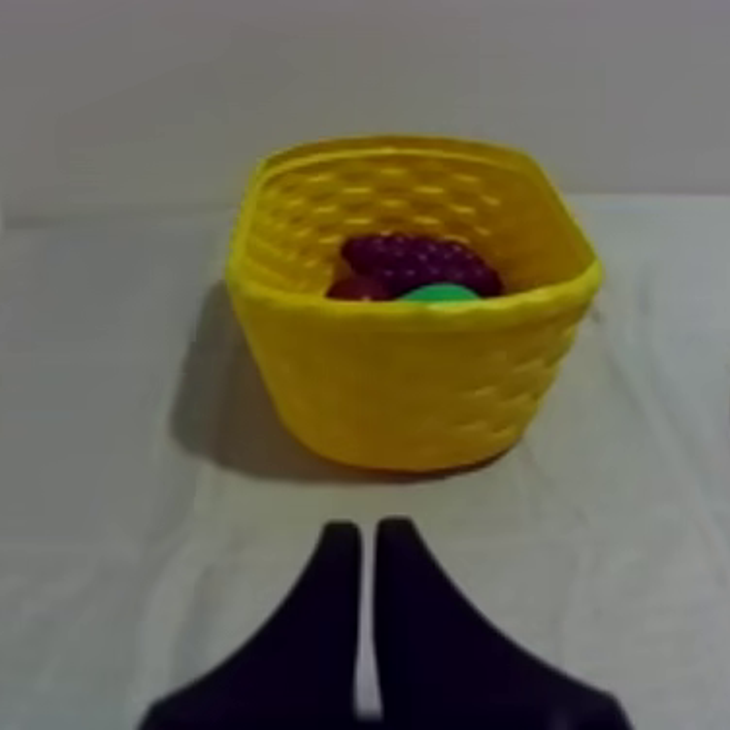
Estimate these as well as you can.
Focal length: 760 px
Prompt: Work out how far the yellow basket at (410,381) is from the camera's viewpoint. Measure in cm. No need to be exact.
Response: It's 35 centimeters away.

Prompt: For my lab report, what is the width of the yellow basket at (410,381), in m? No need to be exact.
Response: Looks like 0.17 meters.

